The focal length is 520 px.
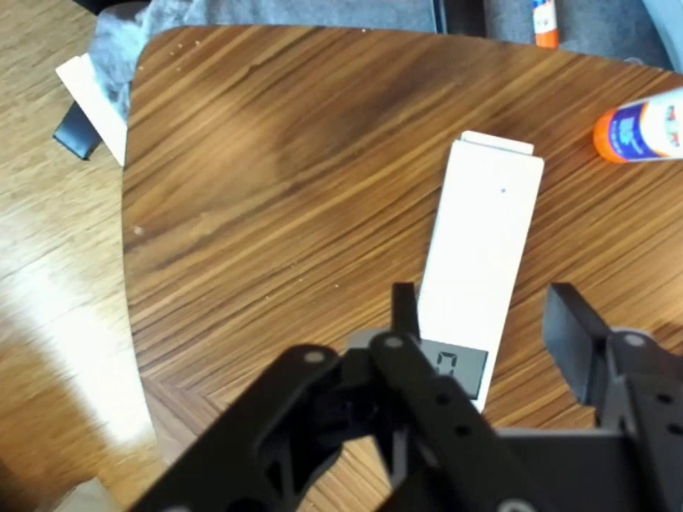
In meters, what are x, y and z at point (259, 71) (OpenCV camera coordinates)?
(-0.039, -0.088, 0.254)

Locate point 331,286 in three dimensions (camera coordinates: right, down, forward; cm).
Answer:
(-0.5, 1.5, 26.7)

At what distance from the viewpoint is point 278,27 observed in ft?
0.820

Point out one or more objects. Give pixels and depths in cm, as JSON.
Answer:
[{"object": "flat white oblong remote", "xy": [479, 252], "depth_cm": 24.7}]

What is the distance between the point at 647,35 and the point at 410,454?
30.50 inches

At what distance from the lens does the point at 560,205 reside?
25.4 centimetres

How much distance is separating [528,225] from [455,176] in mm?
43

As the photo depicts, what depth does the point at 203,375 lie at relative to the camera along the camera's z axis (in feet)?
0.914

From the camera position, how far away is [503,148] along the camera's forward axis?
0.240 m

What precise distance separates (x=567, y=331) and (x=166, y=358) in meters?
0.205

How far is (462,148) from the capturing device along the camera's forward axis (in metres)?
0.240

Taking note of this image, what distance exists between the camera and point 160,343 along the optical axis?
27.7cm

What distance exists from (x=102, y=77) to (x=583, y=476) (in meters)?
0.916

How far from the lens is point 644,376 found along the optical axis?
98 mm

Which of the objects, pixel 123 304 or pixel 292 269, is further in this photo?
pixel 123 304

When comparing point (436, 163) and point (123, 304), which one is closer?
point (436, 163)

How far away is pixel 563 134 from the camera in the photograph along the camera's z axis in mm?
249

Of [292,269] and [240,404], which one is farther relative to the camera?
[292,269]
